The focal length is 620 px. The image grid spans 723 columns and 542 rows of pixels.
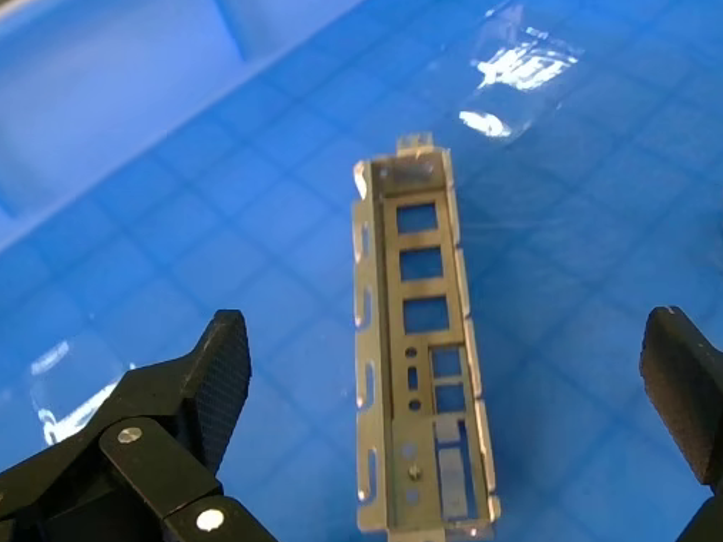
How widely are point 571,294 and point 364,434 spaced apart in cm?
8.9

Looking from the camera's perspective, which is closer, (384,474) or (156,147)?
(384,474)

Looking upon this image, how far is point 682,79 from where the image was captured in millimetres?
252

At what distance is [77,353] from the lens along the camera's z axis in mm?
234

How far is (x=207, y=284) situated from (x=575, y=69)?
0.181 m

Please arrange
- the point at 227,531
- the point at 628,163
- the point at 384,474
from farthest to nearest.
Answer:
the point at 628,163
the point at 384,474
the point at 227,531

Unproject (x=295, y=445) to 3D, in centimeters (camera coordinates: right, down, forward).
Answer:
(-2.0, 5.5, 19.5)

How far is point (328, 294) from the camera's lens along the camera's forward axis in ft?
0.742

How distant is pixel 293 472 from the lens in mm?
190

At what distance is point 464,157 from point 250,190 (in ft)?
0.295

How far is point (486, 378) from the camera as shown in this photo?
0.637 feet

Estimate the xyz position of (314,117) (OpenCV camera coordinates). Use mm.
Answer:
(-20, -69, 284)

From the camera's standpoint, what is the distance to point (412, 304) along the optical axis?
0.210 metres

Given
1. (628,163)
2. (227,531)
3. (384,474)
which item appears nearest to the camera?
(227,531)

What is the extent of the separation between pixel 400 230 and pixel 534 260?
0.050 m

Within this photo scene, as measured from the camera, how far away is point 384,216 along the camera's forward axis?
0.763ft

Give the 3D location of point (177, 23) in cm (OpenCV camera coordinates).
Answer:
(-7.8, -10.6, 27.5)

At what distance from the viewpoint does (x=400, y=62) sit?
295mm

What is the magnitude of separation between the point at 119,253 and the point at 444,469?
0.535 feet

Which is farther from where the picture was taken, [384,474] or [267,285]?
[267,285]

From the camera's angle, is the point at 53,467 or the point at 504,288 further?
the point at 504,288

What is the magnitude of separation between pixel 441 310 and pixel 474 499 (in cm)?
6.6

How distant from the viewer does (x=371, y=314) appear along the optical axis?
0.184m
